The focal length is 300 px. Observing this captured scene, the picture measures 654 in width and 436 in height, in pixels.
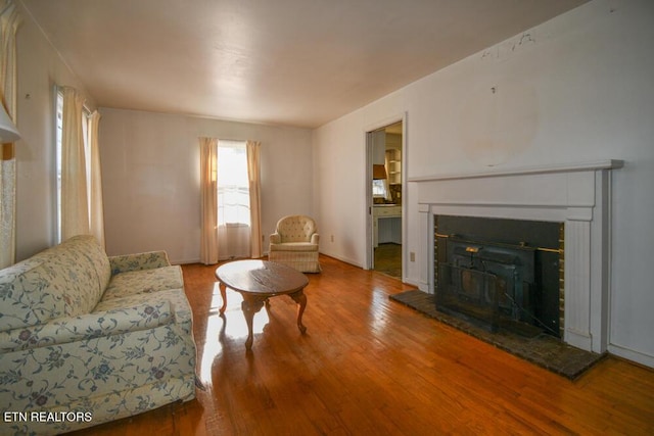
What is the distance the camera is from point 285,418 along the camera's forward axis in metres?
1.59

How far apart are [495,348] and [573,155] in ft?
5.24

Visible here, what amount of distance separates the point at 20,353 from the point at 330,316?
2157 millimetres

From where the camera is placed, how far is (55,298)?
154 centimetres

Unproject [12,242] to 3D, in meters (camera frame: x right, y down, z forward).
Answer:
(-1.94, 0.15, 1.87)

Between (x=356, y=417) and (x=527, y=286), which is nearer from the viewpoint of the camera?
(x=356, y=417)

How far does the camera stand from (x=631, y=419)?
5.16 feet

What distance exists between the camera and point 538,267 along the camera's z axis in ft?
8.19

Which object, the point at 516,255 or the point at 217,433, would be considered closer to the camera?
the point at 217,433

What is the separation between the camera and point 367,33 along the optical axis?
8.44ft

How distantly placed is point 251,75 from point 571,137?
312cm

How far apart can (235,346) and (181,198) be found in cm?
359

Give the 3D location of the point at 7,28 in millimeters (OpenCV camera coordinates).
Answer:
(-1935, -1152, 1841)

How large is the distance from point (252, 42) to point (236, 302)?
8.55 ft

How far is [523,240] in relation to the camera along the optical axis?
8.48 ft

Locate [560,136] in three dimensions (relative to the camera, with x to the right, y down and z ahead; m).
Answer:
(1.85, -0.65, 2.40)

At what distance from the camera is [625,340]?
2.12m

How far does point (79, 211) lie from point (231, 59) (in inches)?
81.8

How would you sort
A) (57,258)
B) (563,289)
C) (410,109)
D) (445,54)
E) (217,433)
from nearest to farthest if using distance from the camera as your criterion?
(217,433) < (57,258) < (563,289) < (445,54) < (410,109)

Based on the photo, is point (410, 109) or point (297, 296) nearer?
point (297, 296)

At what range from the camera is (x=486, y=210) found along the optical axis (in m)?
2.85

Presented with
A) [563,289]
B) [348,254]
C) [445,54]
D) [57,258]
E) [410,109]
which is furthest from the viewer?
[348,254]

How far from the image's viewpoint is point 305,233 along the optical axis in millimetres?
5055
